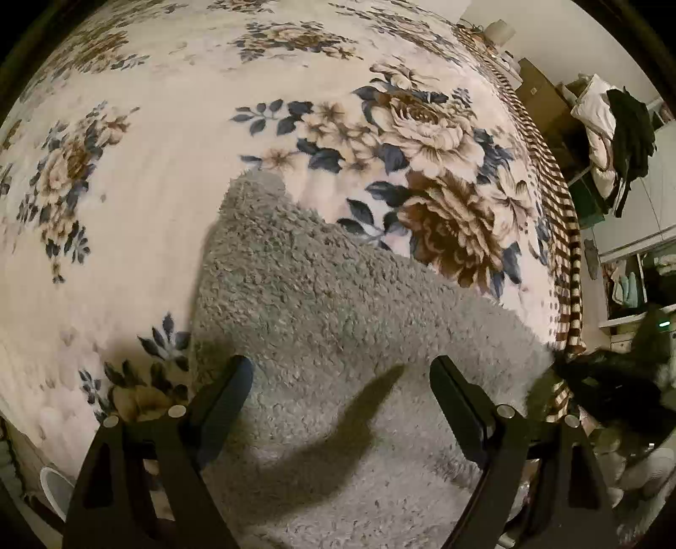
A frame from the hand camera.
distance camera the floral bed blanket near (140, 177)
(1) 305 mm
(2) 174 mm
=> (2) 174 mm
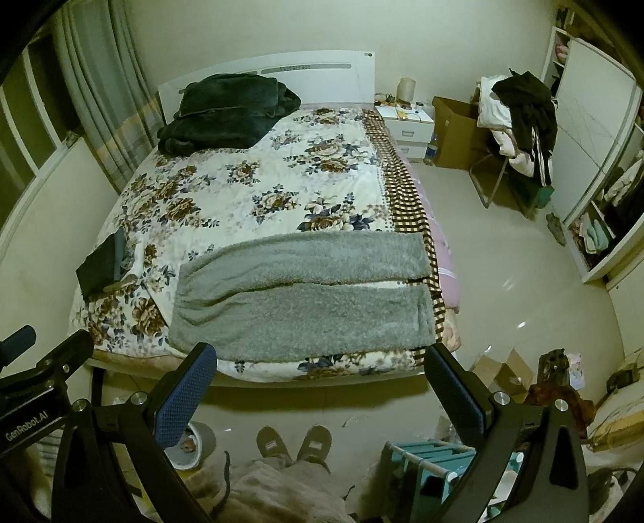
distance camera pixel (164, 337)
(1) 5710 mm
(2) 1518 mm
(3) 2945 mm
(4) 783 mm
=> (4) 783 mm
